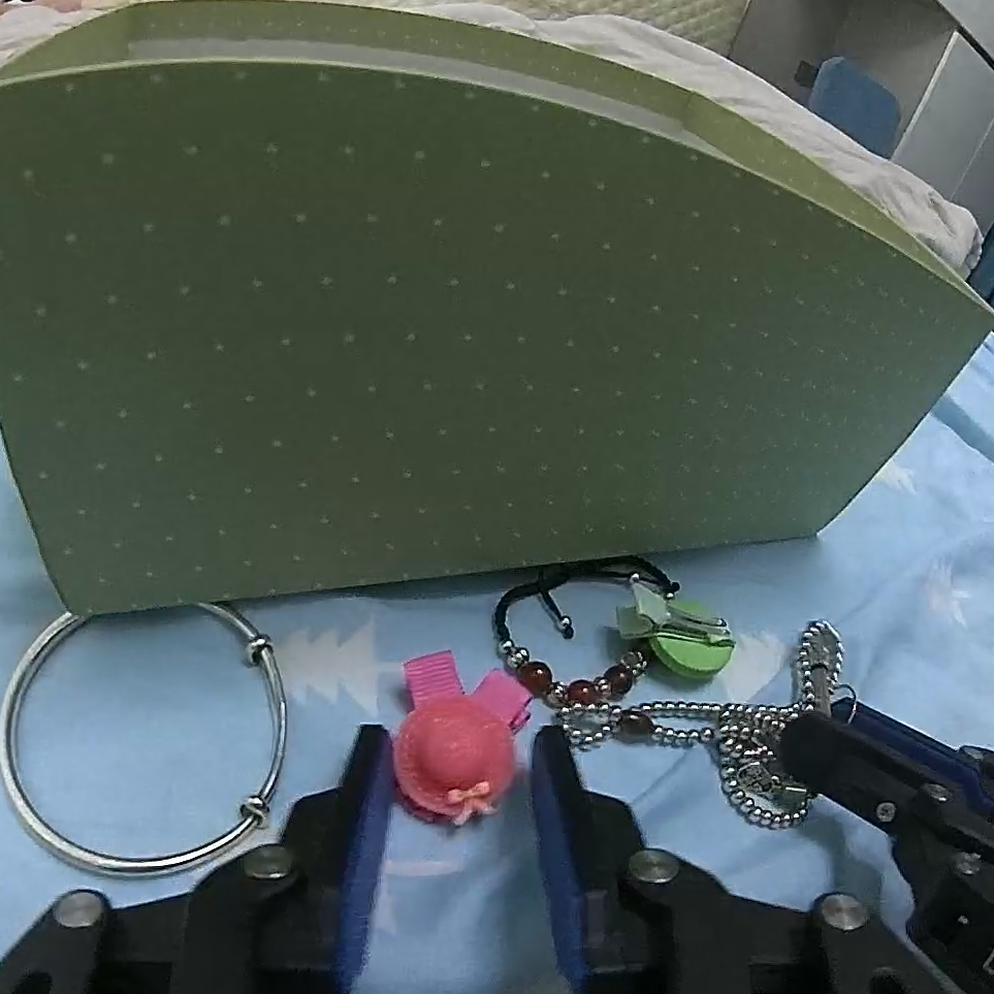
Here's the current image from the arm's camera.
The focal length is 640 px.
Question: A cursor meant for the green hair clip seen at column 679, row 638 was placed on the pink hat hair clip seen at column 450, row 757 by mistake. Which direction, as seen in this photo, corrects it: left or right?
Answer: Right.

Question: To put the pink hat hair clip seen at column 450, row 757 on the opposite side of the green hair clip seen at column 679, row 638 in the camera's view, should it be moved right or left?
Answer: Right.

